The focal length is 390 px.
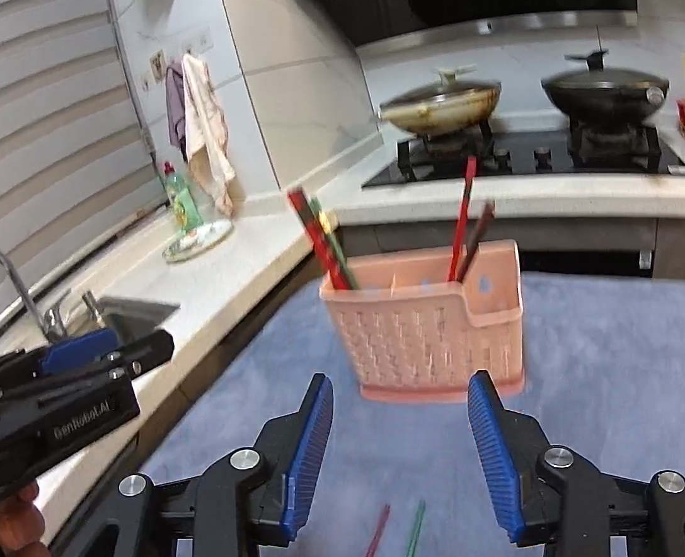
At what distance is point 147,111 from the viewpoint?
1.022 meters

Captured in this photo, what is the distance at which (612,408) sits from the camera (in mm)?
304

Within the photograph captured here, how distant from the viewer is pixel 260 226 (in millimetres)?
923

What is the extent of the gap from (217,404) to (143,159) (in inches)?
35.94

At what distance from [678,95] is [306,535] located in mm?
1378

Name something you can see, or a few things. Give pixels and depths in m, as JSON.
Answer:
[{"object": "blue-grey mat", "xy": [625, 388], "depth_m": 0.316}, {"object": "pink slotted utensil holder", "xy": [426, 334], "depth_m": 0.357}]

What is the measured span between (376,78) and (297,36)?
38.9 centimetres

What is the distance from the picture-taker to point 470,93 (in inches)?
31.60

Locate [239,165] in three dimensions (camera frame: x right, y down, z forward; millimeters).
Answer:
(-271, -288, 953)

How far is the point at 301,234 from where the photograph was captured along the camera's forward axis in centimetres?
79.6

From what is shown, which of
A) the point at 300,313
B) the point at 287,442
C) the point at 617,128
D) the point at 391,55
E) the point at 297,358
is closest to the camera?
the point at 287,442

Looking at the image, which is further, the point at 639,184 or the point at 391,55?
the point at 391,55

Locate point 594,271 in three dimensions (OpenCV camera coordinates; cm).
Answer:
(49.9, -1.7, 66.3)

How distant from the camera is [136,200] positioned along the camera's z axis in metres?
1.072

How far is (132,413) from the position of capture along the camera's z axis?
13.4 cm

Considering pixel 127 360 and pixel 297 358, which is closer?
pixel 127 360

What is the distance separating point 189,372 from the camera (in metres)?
0.574

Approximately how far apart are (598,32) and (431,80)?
578 millimetres
